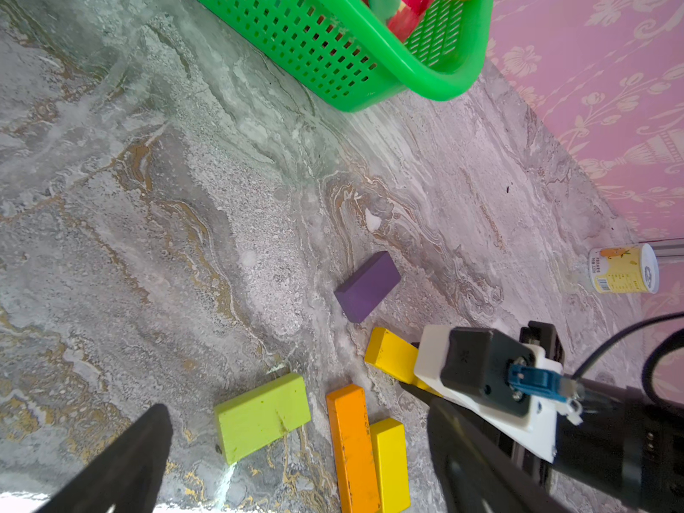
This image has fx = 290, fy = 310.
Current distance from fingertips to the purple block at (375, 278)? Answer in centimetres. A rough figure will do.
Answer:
Right now, the purple block at (375, 278) is 16 cm from the gripper tips.
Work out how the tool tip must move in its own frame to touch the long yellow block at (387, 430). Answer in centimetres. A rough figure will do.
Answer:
The fingertips will meet the long yellow block at (387, 430) after a gripper-frame move of 7 cm right, 14 cm down and 8 cm forward.
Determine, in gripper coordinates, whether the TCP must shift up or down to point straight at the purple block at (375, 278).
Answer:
To aim directly at the purple block at (375, 278), the end effector must shift, in its own frame, down.
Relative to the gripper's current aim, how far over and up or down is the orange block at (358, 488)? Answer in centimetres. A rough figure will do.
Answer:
The planar move that aligns the end effector with the orange block at (358, 488) is 4 cm right and 15 cm down.
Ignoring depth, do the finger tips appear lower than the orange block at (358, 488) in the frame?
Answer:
No.
